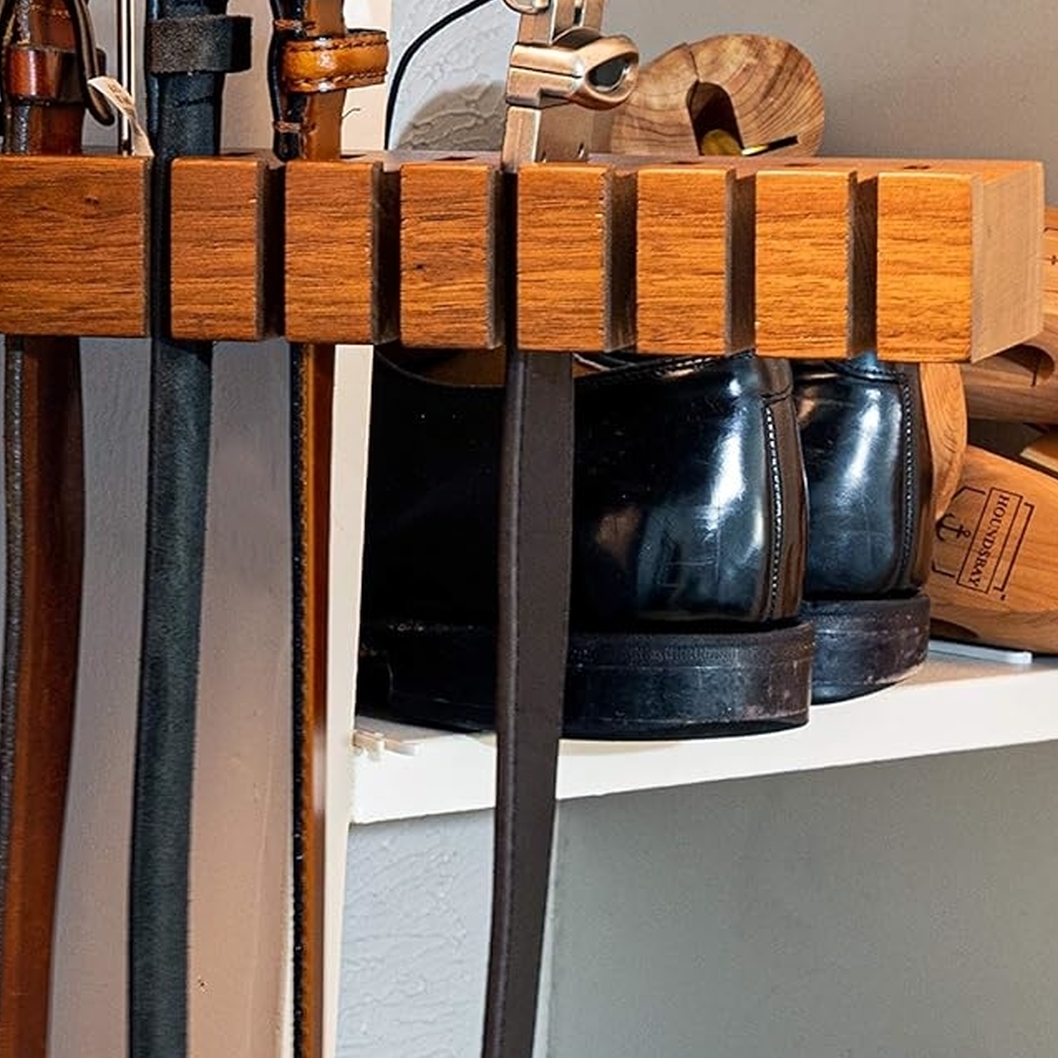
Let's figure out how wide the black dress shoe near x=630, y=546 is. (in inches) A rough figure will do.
Somewhere near 5 in.
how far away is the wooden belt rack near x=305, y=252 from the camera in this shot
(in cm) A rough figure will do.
Approximately 120 cm.
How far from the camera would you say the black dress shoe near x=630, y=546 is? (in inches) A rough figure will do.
Approximately 52 in.
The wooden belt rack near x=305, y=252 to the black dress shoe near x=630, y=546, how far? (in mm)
Best guess: 189 mm.
